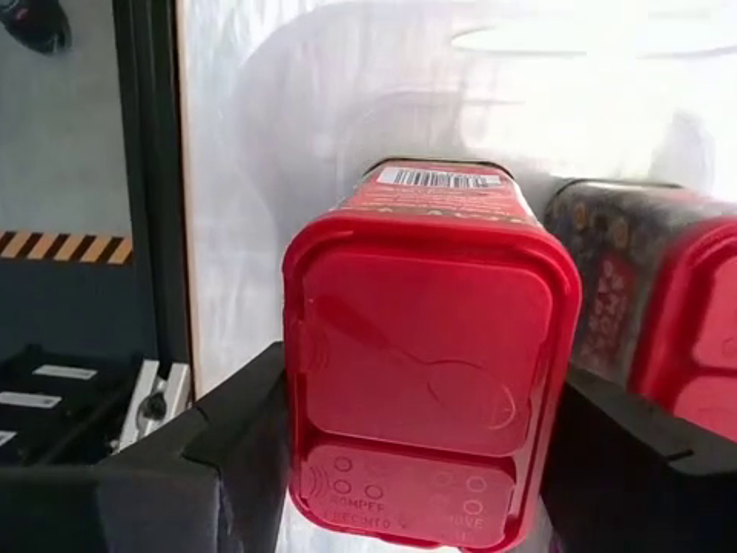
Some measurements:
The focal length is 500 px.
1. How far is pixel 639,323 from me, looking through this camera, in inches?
3.9 inches
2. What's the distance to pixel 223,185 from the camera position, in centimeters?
17.3 centimeters
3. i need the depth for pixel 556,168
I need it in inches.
6.4 inches
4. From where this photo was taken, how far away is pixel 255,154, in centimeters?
17.0 centimeters
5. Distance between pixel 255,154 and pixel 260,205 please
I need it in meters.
0.017 meters
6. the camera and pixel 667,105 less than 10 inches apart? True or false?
true
